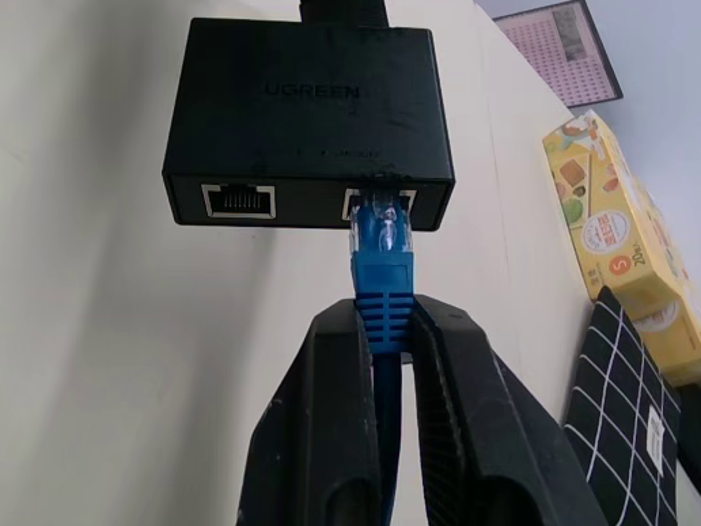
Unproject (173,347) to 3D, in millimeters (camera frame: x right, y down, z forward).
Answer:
(-56, 27, 167)

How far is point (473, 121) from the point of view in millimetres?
445

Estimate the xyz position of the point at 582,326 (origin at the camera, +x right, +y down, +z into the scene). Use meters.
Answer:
(0.184, 0.051, 0.431)

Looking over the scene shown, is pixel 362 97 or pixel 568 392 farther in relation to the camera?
pixel 568 392

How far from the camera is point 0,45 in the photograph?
16.8 centimetres

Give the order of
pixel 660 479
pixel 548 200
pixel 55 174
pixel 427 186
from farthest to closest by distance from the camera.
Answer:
pixel 548 200, pixel 660 479, pixel 55 174, pixel 427 186

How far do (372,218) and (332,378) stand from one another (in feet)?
0.155

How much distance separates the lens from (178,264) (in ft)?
0.595

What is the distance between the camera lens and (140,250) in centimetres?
17.3

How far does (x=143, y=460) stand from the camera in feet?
0.476

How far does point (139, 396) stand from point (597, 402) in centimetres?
29.9

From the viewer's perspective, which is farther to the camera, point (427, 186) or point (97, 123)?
point (97, 123)

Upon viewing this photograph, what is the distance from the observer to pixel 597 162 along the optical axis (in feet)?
1.611

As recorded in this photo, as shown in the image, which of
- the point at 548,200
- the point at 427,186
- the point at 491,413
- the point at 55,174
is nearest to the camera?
the point at 491,413

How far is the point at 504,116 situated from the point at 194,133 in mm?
450

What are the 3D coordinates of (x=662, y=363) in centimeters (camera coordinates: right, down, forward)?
(25.3, 8.2, 44.1)

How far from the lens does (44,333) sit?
14.1cm

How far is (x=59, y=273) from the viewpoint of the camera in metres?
0.150

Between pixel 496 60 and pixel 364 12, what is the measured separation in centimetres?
45.1

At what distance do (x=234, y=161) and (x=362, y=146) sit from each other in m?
0.027

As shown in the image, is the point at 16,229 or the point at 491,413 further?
the point at 16,229

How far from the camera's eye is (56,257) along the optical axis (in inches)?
5.98

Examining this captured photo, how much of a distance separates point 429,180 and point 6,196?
12.1 cm
